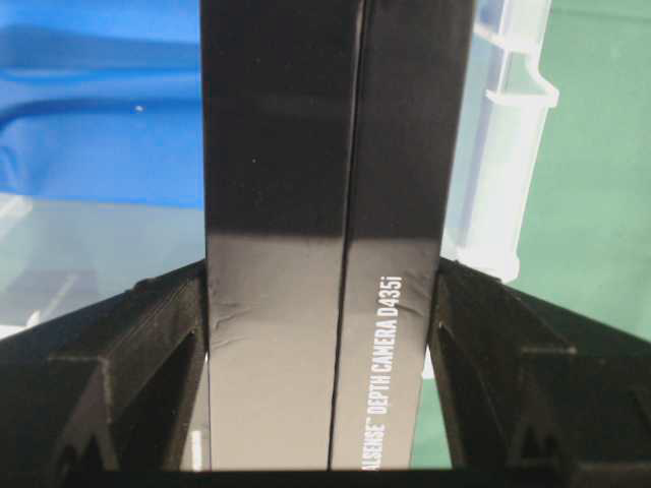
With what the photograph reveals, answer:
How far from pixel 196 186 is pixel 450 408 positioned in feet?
1.01

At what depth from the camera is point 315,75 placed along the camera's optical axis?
0.13m

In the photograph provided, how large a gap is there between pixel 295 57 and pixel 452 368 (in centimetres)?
6.9

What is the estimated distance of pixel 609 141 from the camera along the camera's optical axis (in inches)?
16.93

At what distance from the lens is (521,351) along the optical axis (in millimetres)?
98

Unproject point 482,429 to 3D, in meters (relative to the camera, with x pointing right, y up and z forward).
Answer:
(0.030, -0.033, 0.122)

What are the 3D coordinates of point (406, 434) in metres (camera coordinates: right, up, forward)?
(0.021, -0.045, 0.164)

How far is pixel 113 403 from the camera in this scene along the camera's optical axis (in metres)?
0.10

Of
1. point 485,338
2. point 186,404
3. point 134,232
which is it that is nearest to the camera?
point 485,338

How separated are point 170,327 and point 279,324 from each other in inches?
1.20

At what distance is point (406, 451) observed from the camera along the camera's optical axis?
0.543 feet

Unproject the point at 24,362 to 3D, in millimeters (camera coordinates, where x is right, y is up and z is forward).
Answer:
(-42, -15, 93)

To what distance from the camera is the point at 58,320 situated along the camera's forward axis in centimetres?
11.0

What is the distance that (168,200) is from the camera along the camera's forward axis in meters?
0.42

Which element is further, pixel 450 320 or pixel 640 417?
pixel 450 320

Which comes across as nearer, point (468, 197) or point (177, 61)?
point (468, 197)

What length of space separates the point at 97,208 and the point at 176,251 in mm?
59

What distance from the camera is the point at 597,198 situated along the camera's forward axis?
1.462ft

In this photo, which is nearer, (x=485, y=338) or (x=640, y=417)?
(x=640, y=417)

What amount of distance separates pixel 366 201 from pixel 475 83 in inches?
6.52

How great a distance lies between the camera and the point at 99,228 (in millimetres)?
448

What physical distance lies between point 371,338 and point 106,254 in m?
0.34

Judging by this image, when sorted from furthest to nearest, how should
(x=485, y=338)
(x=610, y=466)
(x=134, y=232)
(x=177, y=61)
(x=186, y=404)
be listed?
(x=134, y=232), (x=177, y=61), (x=186, y=404), (x=485, y=338), (x=610, y=466)
